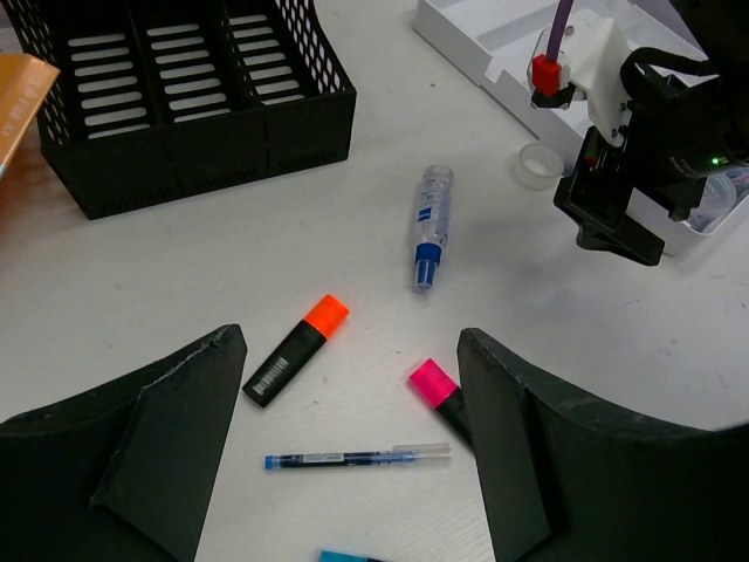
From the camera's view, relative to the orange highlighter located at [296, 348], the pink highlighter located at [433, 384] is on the right.
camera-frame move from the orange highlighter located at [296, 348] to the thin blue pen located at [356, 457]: 0.05 m to the right, 0.08 m down and 0.02 m back
